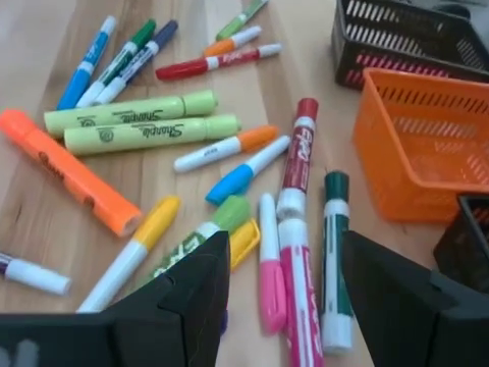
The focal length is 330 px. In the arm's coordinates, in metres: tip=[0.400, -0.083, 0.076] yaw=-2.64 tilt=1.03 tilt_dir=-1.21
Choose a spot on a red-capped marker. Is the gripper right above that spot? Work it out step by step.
Red-capped marker: pixel (299, 153)
Spot straight below the gripper: (236, 318)
Offset right in the picture: about 0.038 m
Offset up in the picture: about 0.111 m
Picture right, in the arm's axes = (cos(yaw), sin(yaw)) = (cos(-2.64), sin(-2.64)) = (-0.877, -0.481)
Picture up, in the arm's axes = (-sin(yaw), cos(yaw)) = (0.481, -0.877)
Move = offset right * picture right + offset up * picture up = 0.038 * (-0.877, -0.481) + 0.111 * (0.481, -0.877) = (0.020, -0.116) m
New position = tip + move = (0.400, -0.083) + (0.020, -0.116) = (0.420, -0.199) m
Distance to move = sqrt(0.020^2 + (-0.116)^2) = 0.118 m
Lined up (within 0.02 m)? 0.118 >= 0.02, so no
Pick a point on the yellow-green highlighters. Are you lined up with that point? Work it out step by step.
Yellow-green highlighters: pixel (147, 135)
Spot straight below the gripper: (236, 318)
Offset right in the picture: about -0.067 m
Offset up in the picture: about 0.112 m
Picture right, in the arm's axes = (cos(yaw), sin(yaw)) = (cos(-2.64), sin(-2.64)) = (-0.877, -0.481)
Picture up, in the arm's axes = (-sin(yaw), cos(yaw)) = (0.481, -0.877)
Move = offset right * picture right + offset up * picture up = -0.067 * (-0.877, -0.481) + 0.112 * (0.481, -0.877) = (0.113, -0.066) m
New position = tip + move = (0.400, -0.083) + (0.113, -0.066) = (0.513, -0.149) m
Distance to move = sqrt(0.113^2 + (-0.066)^2) = 0.131 m
Lined up (within 0.02 m)? 0.131 >= 0.02, so no
